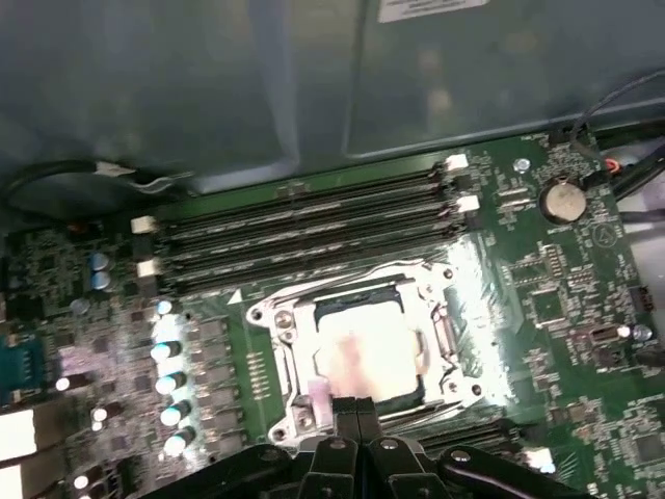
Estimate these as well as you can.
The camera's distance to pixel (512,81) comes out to 16.0 cm.
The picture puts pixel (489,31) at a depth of 12.4 cm.
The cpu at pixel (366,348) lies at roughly 18.8 cm from the camera.
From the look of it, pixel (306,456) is 10.6 cm from the camera.
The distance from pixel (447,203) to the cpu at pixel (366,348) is 8.0 cm.
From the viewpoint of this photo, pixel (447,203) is 20.0 cm away.
